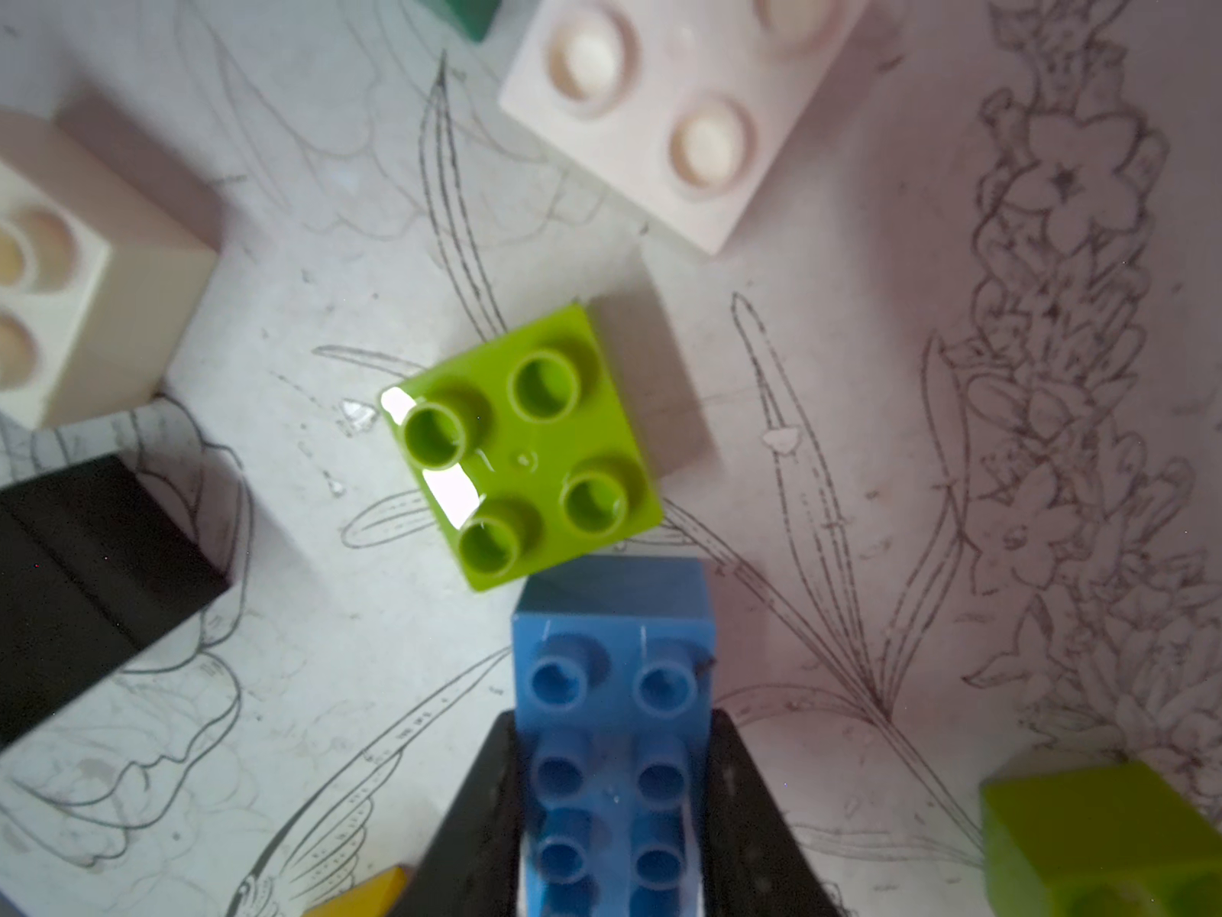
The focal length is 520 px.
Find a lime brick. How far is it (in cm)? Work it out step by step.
Pixel: (509, 425)
Opposite edges: (428, 500), (623, 410)
Size in the image = √((623 − 428)² + (500 − 410)²) = 215 px
Real size ≈ 3.0 cm
Distance = focal length × real size ÷ size in the image = 520 × 3.0 ÷ 215 = 7.3 cm
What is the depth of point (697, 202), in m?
0.063
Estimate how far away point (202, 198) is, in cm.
8.4
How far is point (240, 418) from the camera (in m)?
0.094
